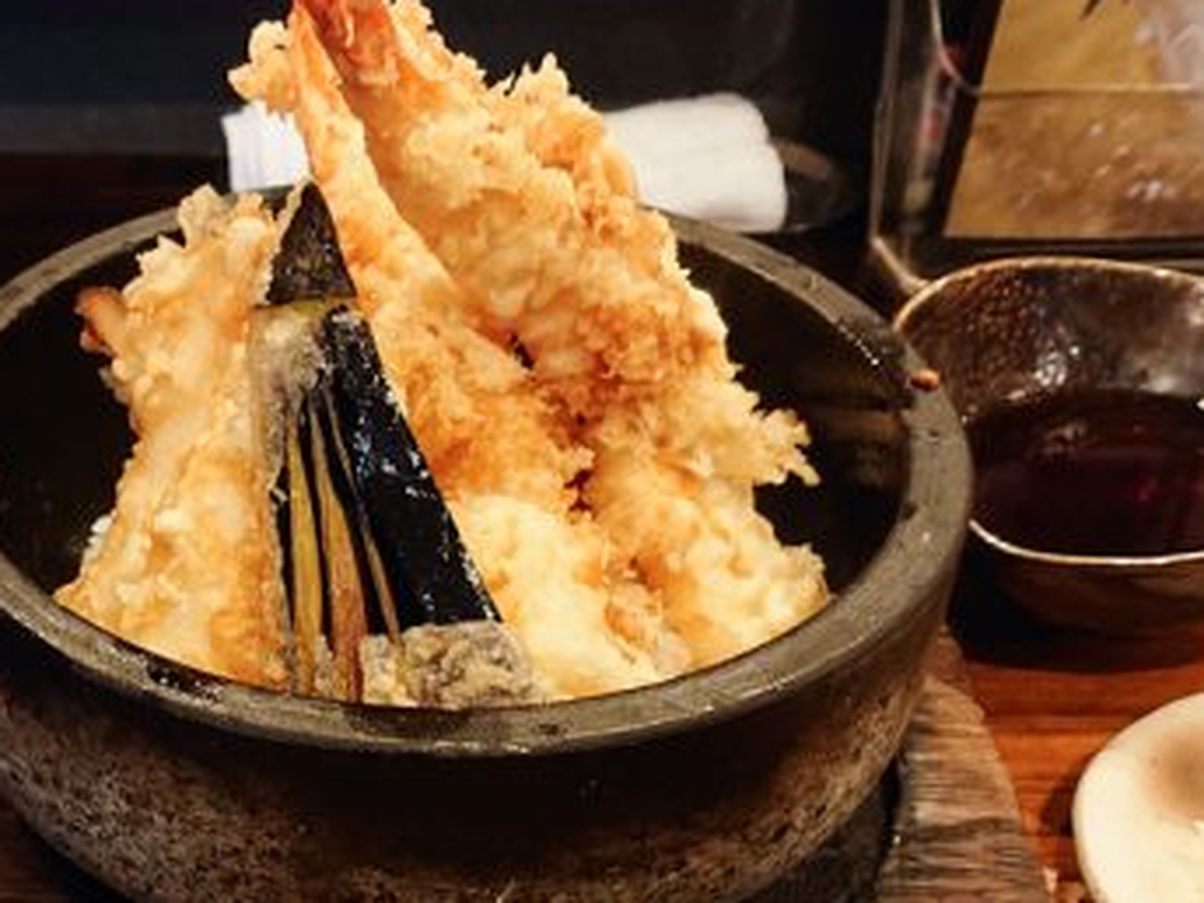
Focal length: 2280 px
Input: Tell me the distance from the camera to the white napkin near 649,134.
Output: 620 mm
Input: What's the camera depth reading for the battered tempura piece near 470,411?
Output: 364 mm
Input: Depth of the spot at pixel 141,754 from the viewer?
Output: 312 mm
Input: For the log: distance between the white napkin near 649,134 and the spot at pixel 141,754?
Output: 364 mm
